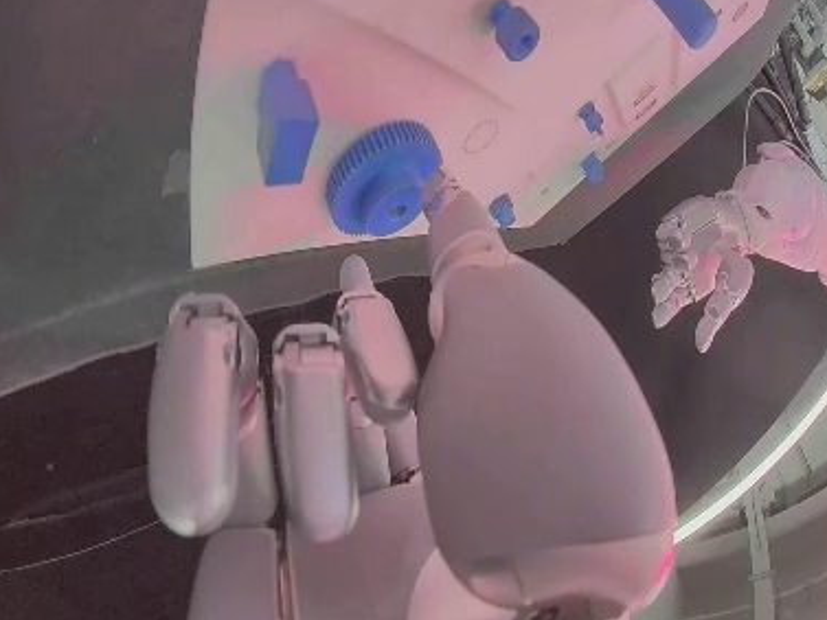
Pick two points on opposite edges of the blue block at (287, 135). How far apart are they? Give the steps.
Actual size ≈ 3.2 cm
Edges: (287, 60), (287, 185)
Size in the image = 185 - 60 = 125 px
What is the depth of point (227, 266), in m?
0.135
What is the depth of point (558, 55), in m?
0.118
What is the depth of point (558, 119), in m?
0.188
